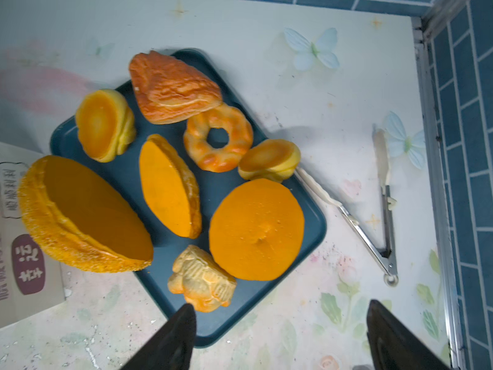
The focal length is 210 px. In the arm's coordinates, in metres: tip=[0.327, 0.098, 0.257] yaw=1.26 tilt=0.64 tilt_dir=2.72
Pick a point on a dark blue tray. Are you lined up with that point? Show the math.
Dark blue tray: at (120, 171)
Where the gripper would land if lowered straight down: (265, 262)
Error right in the picture ~ -0.224 m
Error up in the picture ~ 0.120 m
Picture right, in the arm's axes = (cos(yaw), sin(yaw)) = (cos(1.26), sin(1.26)) = (0.306, 0.952)
Picture up, in the arm's axes = (-sin(yaw), cos(yaw)) = (-0.952, 0.306)
Move = error right * picture right + error up * picture up = -0.224 * (0.306, 0.952) + 0.120 * (-0.952, 0.306) = (-0.183, -0.177) m
Target = tip + move = (0.327, 0.098) + (-0.183, -0.177) = (0.144, -0.079) m
Length of the move = sqrt((-0.183)**2 + (-0.177)**2) = 0.255 m
Lined up (within 0.02 m)? 0.255 >= 0.02, so no
